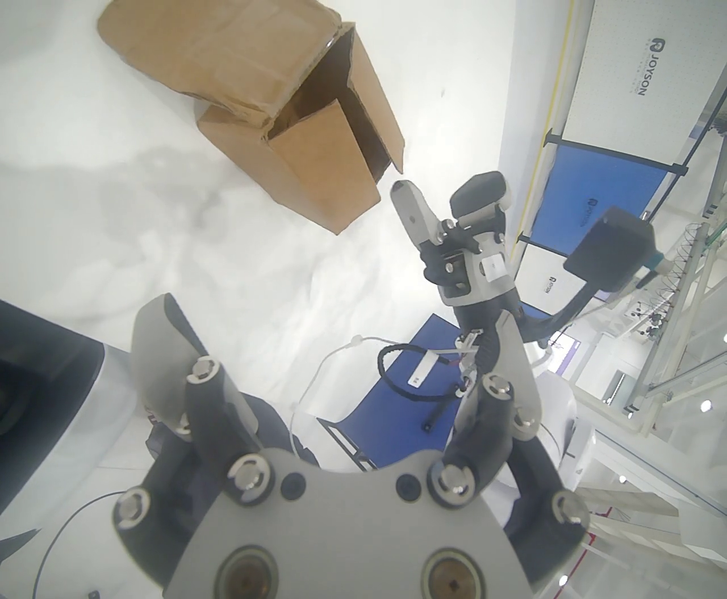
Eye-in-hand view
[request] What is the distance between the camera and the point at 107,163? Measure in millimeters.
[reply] Looks like 143 millimeters.
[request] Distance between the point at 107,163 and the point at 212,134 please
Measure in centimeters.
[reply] It's about 6.0 centimeters.
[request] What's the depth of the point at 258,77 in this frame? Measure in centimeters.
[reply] Roughly 11.8 centimeters.
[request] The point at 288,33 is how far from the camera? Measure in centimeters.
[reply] Somewhere near 11.8 centimeters.
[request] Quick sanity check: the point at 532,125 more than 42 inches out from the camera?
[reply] yes
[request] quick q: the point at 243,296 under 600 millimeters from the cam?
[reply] yes
